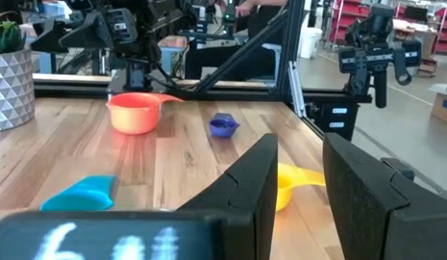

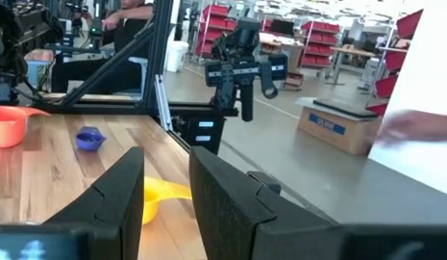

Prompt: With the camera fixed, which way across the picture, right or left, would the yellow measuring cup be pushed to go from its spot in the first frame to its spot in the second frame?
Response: left

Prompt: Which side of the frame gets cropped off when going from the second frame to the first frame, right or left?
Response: right

